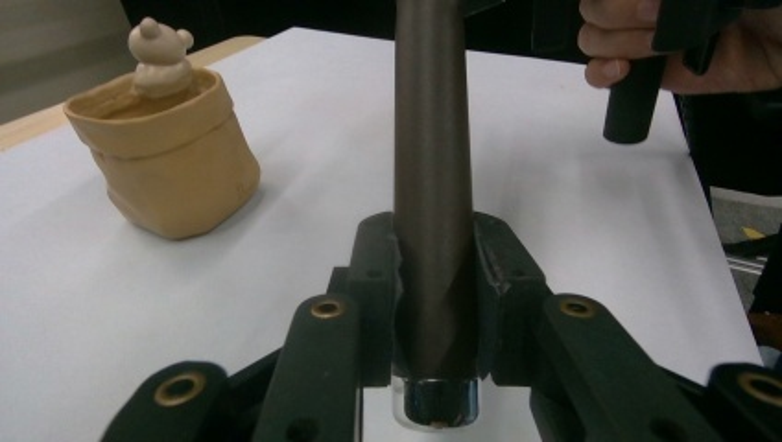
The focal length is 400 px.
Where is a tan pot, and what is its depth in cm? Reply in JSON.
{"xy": [172, 155], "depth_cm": 20.2}
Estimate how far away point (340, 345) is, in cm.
6.0
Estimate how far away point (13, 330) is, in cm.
18.5
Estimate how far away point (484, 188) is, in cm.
28.2
